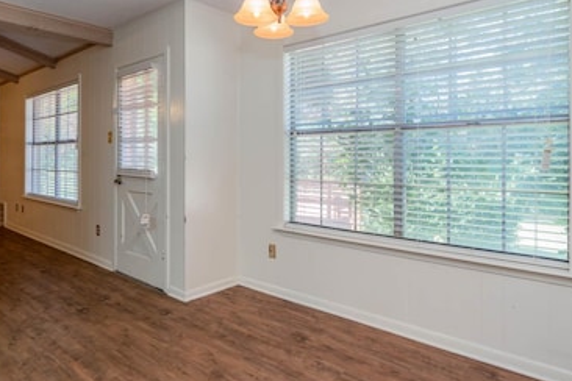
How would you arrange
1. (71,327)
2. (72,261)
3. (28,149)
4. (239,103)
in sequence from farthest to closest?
(28,149)
(72,261)
(239,103)
(71,327)

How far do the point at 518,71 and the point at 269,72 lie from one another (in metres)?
1.87

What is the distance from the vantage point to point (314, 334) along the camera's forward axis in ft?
9.94

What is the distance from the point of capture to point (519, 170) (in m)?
2.60

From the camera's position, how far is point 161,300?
3552 mm

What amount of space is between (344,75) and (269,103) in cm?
75

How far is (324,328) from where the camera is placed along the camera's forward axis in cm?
313

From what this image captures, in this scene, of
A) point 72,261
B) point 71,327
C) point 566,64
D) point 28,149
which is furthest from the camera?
point 28,149

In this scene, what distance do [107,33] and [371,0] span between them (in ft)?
9.26

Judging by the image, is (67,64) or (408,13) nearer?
(408,13)

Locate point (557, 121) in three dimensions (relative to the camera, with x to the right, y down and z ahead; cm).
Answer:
(148, -41, 246)

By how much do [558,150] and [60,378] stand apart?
10.1 feet

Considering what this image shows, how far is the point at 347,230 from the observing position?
3.31 meters

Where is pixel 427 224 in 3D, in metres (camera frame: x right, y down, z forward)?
(0.92, 0.20, 2.94)

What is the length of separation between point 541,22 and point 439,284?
1700 millimetres

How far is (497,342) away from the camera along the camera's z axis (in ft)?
9.01

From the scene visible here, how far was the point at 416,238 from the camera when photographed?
3.00 metres

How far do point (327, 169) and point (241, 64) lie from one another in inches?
53.1

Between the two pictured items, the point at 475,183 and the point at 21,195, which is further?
the point at 21,195

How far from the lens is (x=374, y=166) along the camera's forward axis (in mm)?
3111

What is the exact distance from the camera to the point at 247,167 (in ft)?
12.6

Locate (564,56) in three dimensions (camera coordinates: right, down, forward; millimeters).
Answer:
(1514, -755, 2405)
